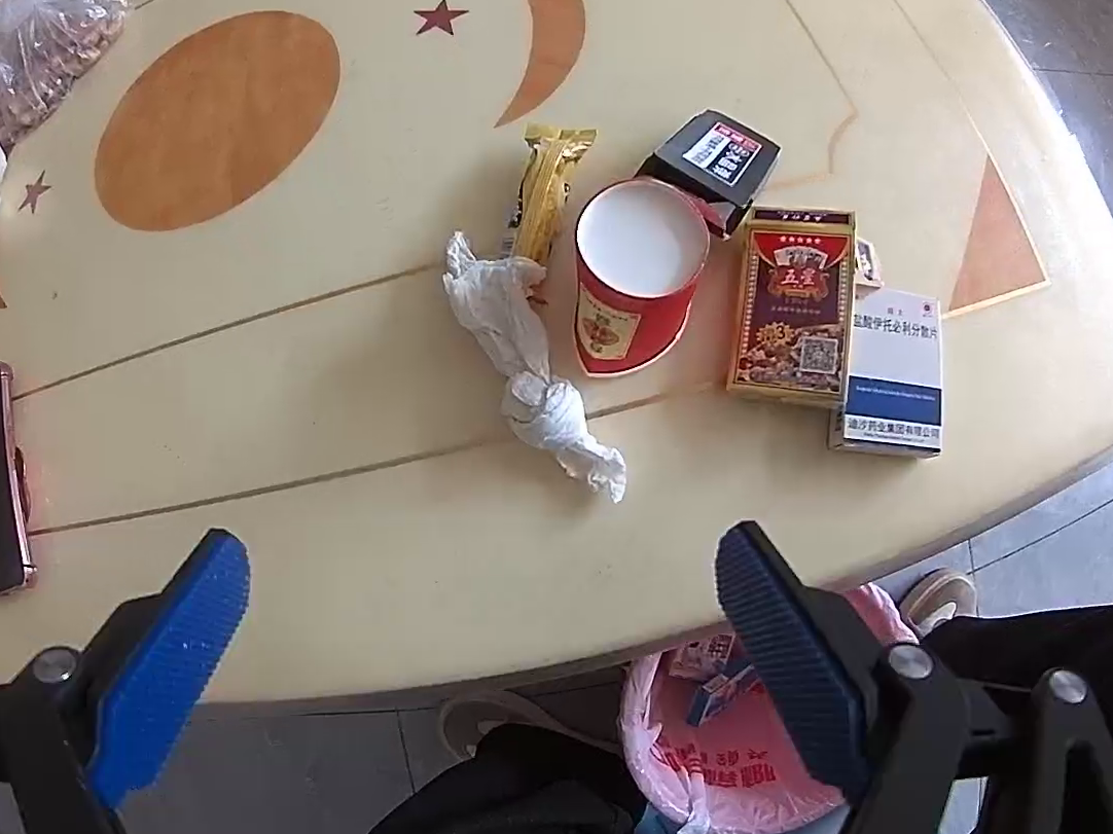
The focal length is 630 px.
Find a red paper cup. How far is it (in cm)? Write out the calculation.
Location: (639, 240)
Edges: (578, 276), (697, 278)
Apparent span = sqrt((697 - 578)^2 + (278 - 276)^2) = 119 px
True span: about 4.7 cm
Distance from the camera = focal length * true span / apparent span = 630 * 4.7 / 119 = 24.9 cm
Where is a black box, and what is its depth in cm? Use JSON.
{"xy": [719, 160], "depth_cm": 28.4}
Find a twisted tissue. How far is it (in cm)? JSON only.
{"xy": [541, 406], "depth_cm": 28.3}
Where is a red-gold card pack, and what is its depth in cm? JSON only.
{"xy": [798, 262], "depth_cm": 28.3}
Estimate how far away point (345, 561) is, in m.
0.31
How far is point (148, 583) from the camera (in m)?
0.32
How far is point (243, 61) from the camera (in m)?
0.41
